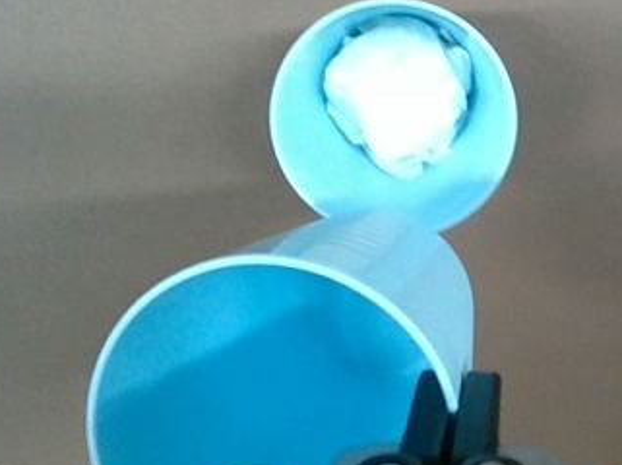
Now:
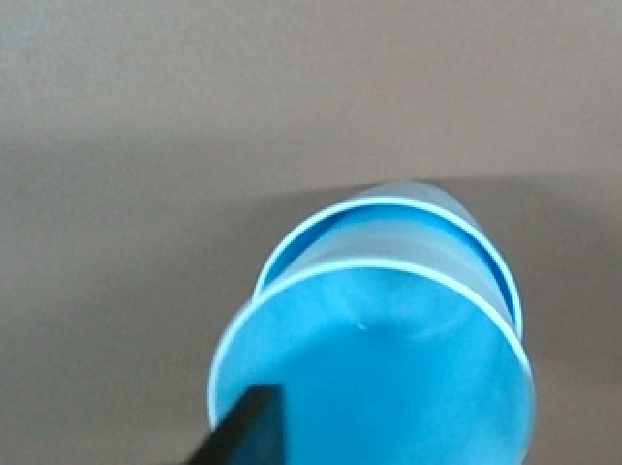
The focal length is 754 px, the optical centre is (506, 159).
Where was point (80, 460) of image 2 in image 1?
[105, 284]
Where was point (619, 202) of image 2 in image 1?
[600, 32]
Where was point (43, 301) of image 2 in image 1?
[62, 134]
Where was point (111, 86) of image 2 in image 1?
out of view
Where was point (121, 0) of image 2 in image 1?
out of view
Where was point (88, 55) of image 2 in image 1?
out of view
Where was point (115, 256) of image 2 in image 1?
[128, 90]
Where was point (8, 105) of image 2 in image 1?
out of view
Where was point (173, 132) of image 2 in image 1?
out of view
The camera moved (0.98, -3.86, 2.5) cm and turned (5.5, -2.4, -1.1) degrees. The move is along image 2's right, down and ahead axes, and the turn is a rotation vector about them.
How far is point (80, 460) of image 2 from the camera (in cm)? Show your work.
In image 1: (105, 284)
Lens distortion: small
With the camera's turn undone = (105, 284) rotated by (-5.5, 2.4, 1.1) degrees = (134, 349)
Parallax in y = 349 − 460 = -111 px
Pixels from centre = 349 − 159 = 190 px
Depth = (focal length × move down − pixels from centre × move ahead) / parallax = (754 × (-3.86) − 190 × 2.5) / (-111) = (-2910.44 − 475) / (-111) = -3385.44 / (-111) = 30.5 cm
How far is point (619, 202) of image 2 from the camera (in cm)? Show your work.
In image 1: (600, 32)
Lens distortion: small
With the camera's turn undone = (600, 32) rotated by (-5.5, 2.4, 1.1) degrees = (633, 107)
Parallax in y = 107 − 202 = -95 px
Pixels from centre = 107 − 159 = -52 px
Depth = (focal length × move down − pixels from centre × move ahead) / parallax = (754 × (-3.86) − (-52) × 2.5) / (-95) = (-2910.44 − (-130)) / (-95) = -2780.44 / (-95) = 29.3 cm
